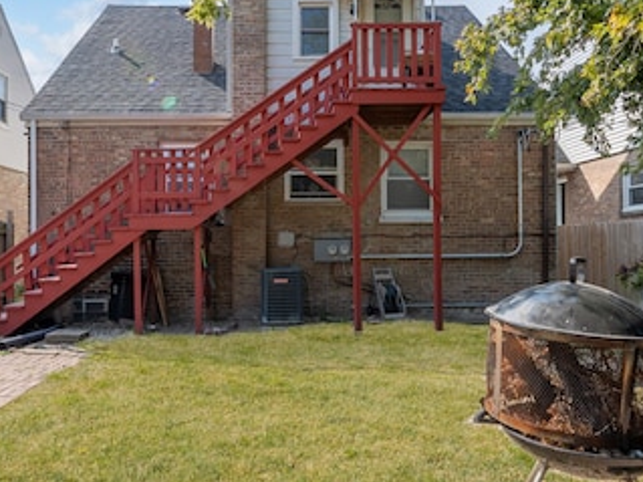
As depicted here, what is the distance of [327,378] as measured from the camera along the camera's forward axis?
6343 mm

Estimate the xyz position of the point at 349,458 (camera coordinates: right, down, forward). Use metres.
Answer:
(0.18, 1.42, 4.04)

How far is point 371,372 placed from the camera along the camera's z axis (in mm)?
6655

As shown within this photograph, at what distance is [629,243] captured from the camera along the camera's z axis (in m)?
10.7

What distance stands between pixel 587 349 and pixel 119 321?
9059 mm

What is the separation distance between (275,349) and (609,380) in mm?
5579

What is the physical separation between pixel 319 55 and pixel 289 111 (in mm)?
2890

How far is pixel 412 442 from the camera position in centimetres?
436

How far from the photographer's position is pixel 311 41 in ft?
38.9

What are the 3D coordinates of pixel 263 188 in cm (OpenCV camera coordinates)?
(-105, -93, 1080)

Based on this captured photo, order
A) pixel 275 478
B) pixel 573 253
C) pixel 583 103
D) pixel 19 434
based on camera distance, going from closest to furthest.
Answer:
pixel 275 478 → pixel 19 434 → pixel 583 103 → pixel 573 253

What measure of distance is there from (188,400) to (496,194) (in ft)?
25.8

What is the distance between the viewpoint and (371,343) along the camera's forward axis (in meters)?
8.32

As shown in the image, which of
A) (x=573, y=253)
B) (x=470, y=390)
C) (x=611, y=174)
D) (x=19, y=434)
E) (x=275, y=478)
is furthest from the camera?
(x=611, y=174)

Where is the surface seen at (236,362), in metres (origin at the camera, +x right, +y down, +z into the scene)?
(-1.00, 1.42, 7.16)

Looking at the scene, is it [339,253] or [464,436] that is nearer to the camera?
[464,436]

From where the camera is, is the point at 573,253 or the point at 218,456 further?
the point at 573,253

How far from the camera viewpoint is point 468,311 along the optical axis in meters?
11.5

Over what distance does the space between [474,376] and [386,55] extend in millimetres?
5408

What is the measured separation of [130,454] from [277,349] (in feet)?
13.0

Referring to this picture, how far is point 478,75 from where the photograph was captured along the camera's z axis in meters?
8.90

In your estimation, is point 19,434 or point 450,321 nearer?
point 19,434

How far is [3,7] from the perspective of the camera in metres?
16.1
